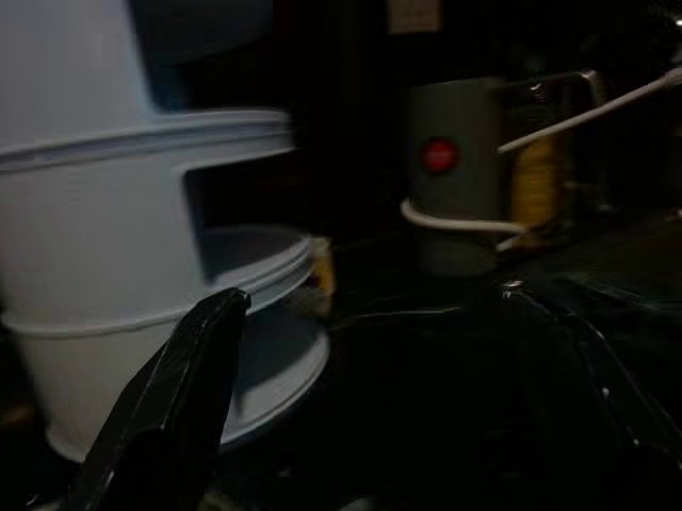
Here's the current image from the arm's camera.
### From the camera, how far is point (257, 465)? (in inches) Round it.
Close to 12 in.

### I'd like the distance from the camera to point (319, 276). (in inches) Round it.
It's 20 in away.

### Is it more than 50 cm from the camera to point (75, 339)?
no

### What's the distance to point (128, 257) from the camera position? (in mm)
270 mm.

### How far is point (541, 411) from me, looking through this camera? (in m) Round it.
Looks like 0.09 m.

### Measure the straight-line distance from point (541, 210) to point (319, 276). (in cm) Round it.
About 39 cm apart.

